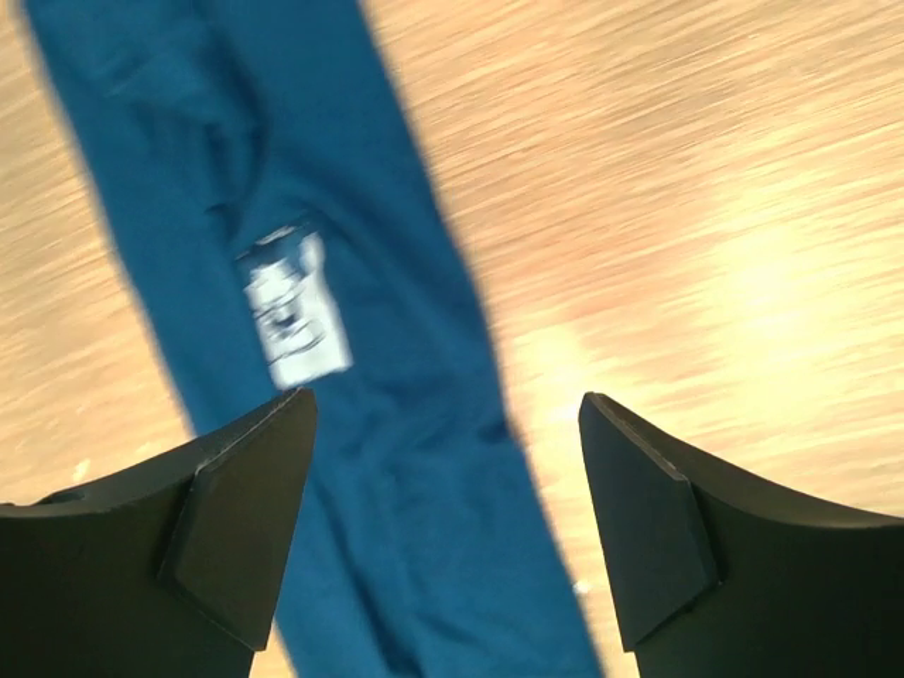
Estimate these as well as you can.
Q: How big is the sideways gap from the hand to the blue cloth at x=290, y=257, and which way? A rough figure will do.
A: 10 cm to the left
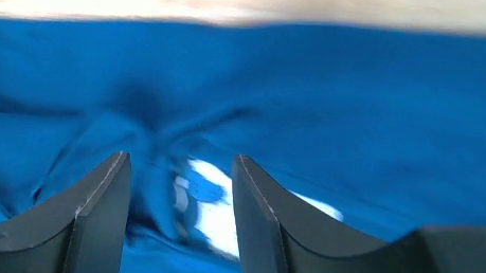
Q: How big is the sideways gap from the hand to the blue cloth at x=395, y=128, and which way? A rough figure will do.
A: 10 cm to the right
